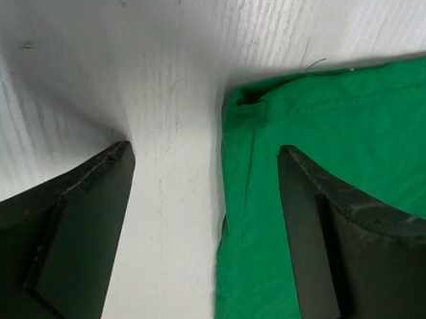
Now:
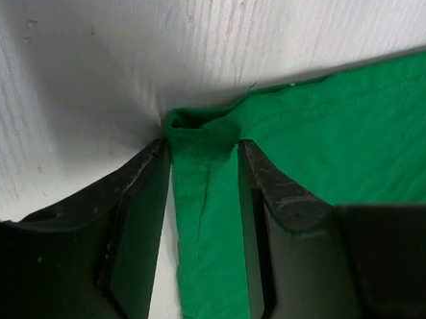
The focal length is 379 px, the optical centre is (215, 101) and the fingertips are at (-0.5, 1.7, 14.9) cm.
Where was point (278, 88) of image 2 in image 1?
[338, 72]
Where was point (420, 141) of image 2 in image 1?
out of view
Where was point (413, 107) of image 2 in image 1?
out of view
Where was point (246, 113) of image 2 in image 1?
[302, 92]
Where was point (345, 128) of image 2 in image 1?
[397, 119]
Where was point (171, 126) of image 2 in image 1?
[235, 103]
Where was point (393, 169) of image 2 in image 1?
out of view
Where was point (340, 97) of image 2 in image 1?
[396, 87]
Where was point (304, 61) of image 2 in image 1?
[366, 48]
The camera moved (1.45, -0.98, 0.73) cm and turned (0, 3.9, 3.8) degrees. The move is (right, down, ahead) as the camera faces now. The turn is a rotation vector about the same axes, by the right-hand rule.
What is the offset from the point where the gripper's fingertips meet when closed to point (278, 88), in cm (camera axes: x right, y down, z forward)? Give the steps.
Same point in image 1: (338, 72)
Lens distortion: small
With the camera's turn undone = (338, 72) rotated by (0, -3.9, -3.8) degrees = (308, 65)
Parallax in x = 308 - 278 = 30 px
Pixels from centre = 308 - 215 = 93 px
Depth = (focal length · move right - pixels from centre · move ahead) / parallax = (379 · 1.45 - 93 · 0.73) / 30 = (549.55 - 67.89) / 30 = 481.66 / 30 = 16.1 cm
Right of the camera = (x - centre x) · depth / focal length = (278 - 215) · 16.1 / 379 = 2.7 cm
Down from the camera = (y - centre y) · depth / focal length = (88 - 101) · 16.1 / 379 = -0.6 cm
Offset = (right, down, depth) - fingertips = (2.7, -0.6, 16.1) - (-0.5, 1.7, 14.9) = (3.2, -2.3, 1.2) cm
Would closing now pinch that exact spot? no
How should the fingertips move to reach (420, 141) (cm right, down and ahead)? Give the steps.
Same point in image 1: out of view, so can't triangulate
Depth ≈ 24.0 cm
Right of the camera ≈ 13.2 cm
Down from the camera ≈ 2.6 cm
Offset = (right, down, depth) - fingertips = (13.2, 2.6, 24.0) - (-0.5, 1.7, 14.9) = (13.7, 0.9, 9.1) cm
Would closing now pinch that exact spot? no
